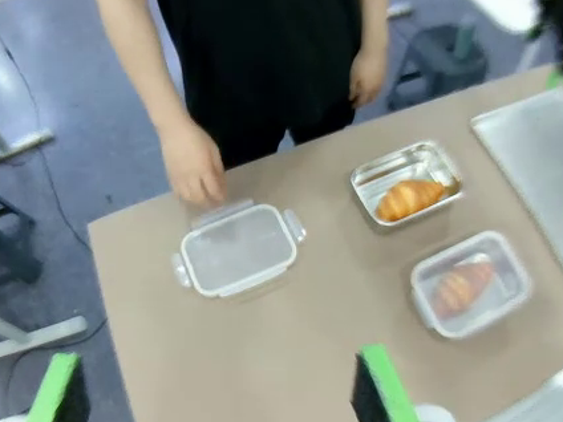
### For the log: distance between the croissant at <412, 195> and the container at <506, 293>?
24.0 centimeters

